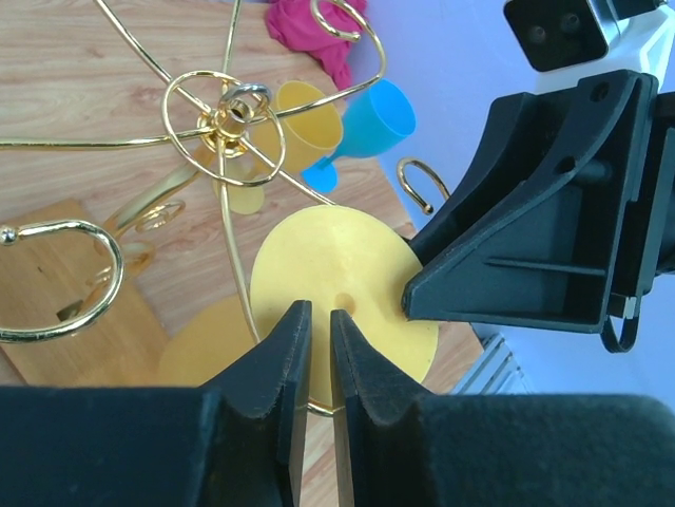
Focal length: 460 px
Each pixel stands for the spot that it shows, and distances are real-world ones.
How far would I have to move to get from the spot at (446,150) to the spot at (469,209) in a straight line? A rough figure will do. Answer in a sentence.
It comes to 0.64 metres.

What is the depth value of the spot at (76,342)? A rough figure will do. Tell me briefly.
Maybe 0.39 metres.

What distance is the spot at (648,267) from the camera at? A rough figure will do. Tell me briefly.
Depth: 0.18 metres.

how far apart the spot at (151,346) and the spot at (348,289)
A rough figure will do. Tell me briefly.
Around 0.33 metres, point to point.

Is it the spot at (469,209) or the spot at (151,346) that's closer to the camera? Tell me briefly.
The spot at (469,209), by the look of it.

Is the distance from the camera to the spot at (348,289) smaller than the distance from the camera to the spot at (446,150)?
yes

